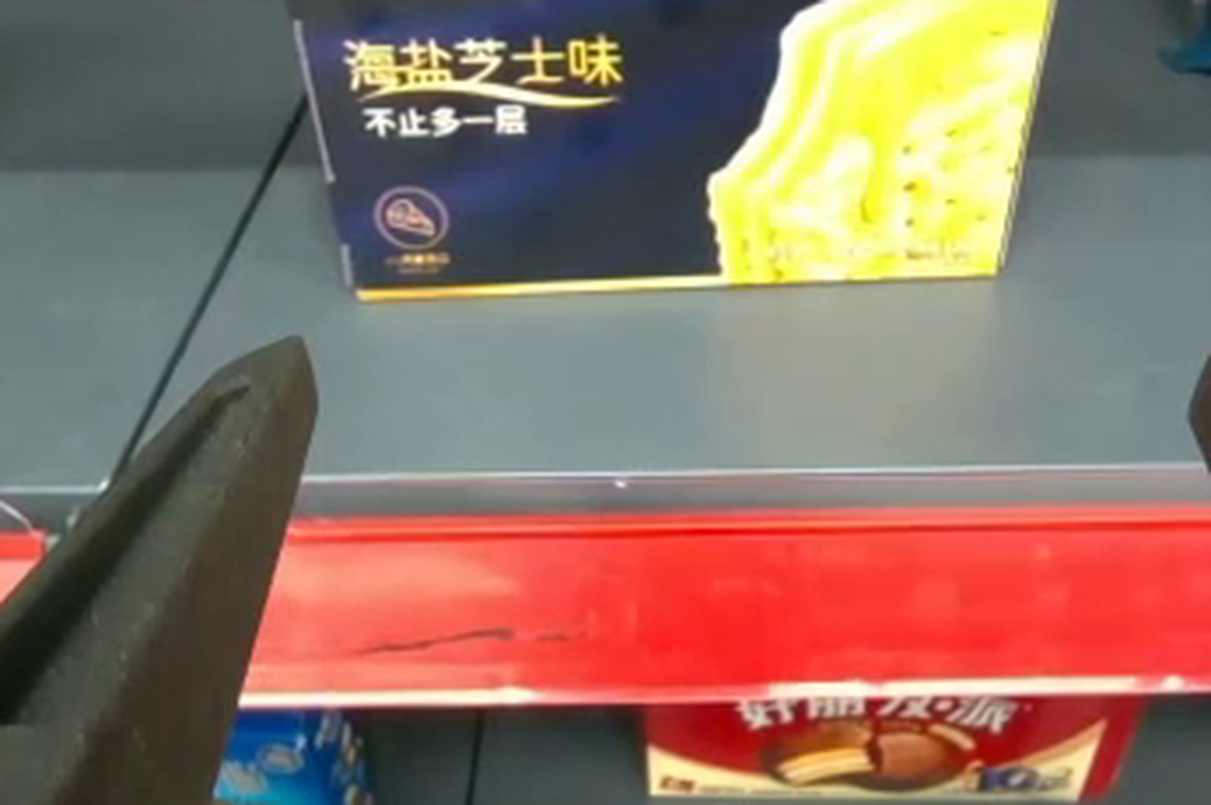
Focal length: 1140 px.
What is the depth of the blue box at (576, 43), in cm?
28.2
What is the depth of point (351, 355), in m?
0.290
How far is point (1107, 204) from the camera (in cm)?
34.4
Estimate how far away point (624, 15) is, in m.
0.276
